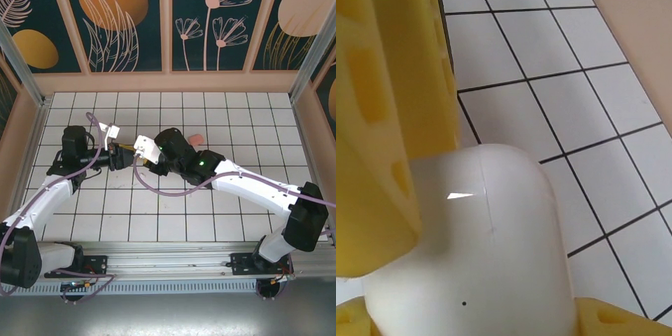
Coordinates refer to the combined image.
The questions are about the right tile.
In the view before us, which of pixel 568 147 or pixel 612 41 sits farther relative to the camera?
pixel 612 41

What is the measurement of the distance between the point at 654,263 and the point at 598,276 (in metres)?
0.09

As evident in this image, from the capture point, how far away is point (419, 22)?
0.287 ft

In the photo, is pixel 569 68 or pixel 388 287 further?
pixel 569 68

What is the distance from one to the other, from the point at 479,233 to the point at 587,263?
355mm

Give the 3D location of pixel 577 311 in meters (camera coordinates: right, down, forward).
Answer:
(0.015, 0.029, 0.080)

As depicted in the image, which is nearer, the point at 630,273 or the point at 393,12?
the point at 393,12

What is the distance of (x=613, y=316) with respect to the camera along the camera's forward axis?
0.265ft

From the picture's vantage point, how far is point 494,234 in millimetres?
74

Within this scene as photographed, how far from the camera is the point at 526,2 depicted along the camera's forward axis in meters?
0.53

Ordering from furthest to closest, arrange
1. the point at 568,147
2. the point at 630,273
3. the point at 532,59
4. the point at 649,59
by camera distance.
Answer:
the point at 649,59
the point at 532,59
the point at 568,147
the point at 630,273

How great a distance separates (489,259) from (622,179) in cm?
43.3

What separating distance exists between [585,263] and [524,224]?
0.35 meters

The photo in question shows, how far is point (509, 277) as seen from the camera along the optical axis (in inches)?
2.90

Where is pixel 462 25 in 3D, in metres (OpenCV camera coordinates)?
(-0.049, -0.165, 0.455)

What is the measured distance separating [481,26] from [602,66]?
18.4 cm

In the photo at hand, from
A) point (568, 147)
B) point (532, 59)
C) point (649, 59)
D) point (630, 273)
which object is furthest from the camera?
point (649, 59)

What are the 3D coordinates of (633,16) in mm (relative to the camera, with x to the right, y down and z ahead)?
(182, -213, 573)

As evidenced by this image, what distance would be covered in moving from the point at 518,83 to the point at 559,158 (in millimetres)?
100

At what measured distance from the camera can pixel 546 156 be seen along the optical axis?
0.44m

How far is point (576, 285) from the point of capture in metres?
0.39

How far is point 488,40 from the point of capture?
46.6cm

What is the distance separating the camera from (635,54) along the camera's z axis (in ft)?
1.91
